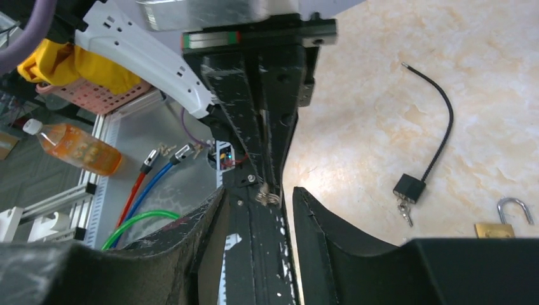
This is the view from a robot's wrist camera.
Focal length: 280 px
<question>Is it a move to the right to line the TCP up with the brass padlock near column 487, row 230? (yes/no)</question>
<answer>yes</answer>
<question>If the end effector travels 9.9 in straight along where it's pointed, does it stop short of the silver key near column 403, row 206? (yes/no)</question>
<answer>no</answer>
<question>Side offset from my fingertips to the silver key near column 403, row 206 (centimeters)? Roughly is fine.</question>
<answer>About 19 cm to the right, I think.</answer>
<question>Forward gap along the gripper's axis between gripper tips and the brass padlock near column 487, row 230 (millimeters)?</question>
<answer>61 mm more.</answer>
